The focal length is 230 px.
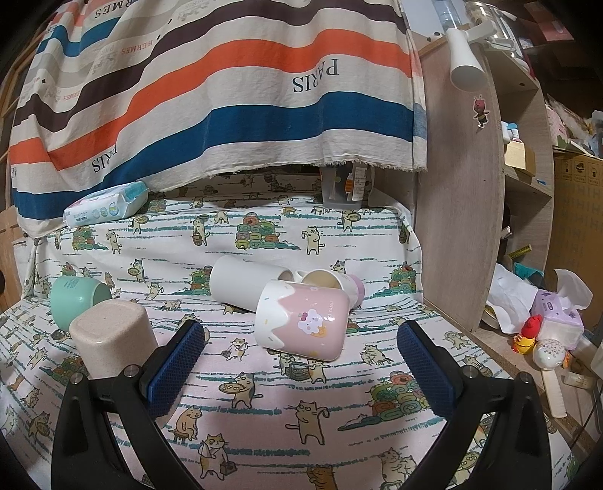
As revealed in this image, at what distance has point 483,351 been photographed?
221 millimetres

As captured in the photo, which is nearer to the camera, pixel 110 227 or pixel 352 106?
pixel 352 106

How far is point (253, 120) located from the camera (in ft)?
1.059

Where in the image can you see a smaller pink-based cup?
[334, 283]

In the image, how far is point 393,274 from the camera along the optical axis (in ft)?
1.471

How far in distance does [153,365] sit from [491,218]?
14.49 inches

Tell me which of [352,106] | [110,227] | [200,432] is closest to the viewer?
[200,432]

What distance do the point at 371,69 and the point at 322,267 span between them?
369 millimetres

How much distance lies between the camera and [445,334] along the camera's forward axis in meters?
0.278

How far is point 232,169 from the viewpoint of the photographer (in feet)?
1.094

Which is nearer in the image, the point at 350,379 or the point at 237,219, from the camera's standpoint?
the point at 350,379

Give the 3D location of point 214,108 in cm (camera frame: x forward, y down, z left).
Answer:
(30.0, -23.4, 14.0)

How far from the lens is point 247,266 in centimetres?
33.8

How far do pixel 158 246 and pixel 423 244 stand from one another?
1.628ft

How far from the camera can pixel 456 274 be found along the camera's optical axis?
31.0cm

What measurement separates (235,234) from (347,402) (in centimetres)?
30.8

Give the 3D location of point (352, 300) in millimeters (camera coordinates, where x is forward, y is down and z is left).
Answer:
(349, 71, -79)

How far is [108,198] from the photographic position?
0.325 meters
